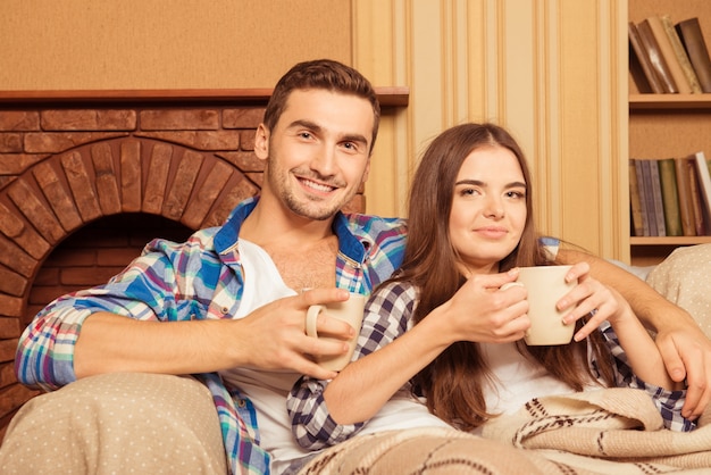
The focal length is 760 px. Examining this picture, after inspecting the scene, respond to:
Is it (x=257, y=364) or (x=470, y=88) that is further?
(x=470, y=88)

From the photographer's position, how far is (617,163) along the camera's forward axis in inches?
98.1

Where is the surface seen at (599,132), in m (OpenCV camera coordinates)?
(0.81, -0.35, 2.50)

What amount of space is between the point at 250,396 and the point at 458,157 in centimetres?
60

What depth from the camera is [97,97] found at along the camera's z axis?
2.32m

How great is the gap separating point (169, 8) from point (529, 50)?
47.3 inches

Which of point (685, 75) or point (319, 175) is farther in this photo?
point (685, 75)

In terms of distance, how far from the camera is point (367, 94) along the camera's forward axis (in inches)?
63.6

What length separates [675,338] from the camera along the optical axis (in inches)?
50.4

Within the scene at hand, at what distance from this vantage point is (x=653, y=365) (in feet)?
4.20

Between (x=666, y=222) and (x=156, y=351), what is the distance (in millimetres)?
1914

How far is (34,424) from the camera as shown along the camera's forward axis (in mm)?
1021

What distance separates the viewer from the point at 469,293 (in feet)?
3.59

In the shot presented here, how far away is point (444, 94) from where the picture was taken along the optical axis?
2.49 metres

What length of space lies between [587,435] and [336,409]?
1.18 feet

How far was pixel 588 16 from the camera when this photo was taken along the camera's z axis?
2512 mm

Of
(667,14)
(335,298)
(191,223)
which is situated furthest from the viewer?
(667,14)

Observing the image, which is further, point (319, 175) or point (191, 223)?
point (191, 223)

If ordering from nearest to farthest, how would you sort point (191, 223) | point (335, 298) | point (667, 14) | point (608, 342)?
point (335, 298)
point (608, 342)
point (191, 223)
point (667, 14)

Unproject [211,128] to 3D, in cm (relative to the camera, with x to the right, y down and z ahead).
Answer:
(-45, -34, 239)

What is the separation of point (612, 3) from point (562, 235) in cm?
78

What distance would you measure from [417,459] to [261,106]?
1.72 metres

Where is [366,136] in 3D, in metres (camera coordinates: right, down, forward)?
(0.02, -0.21, 1.59)
